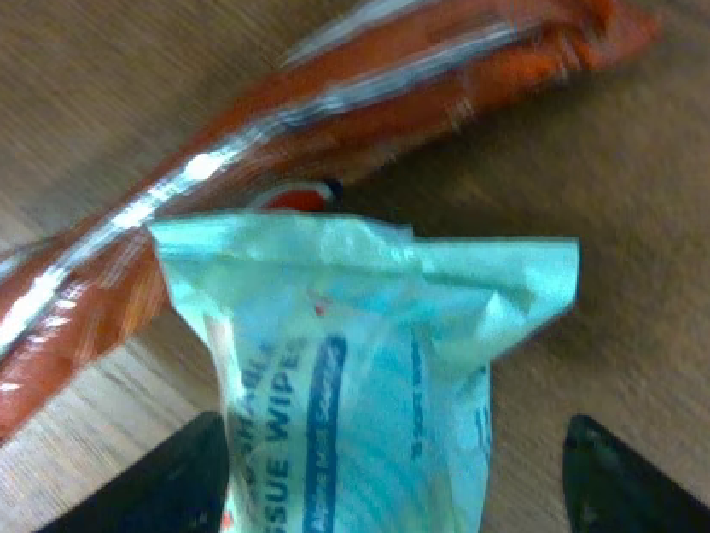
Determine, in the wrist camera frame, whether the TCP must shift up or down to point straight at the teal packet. Up.
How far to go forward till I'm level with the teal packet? 9 mm.
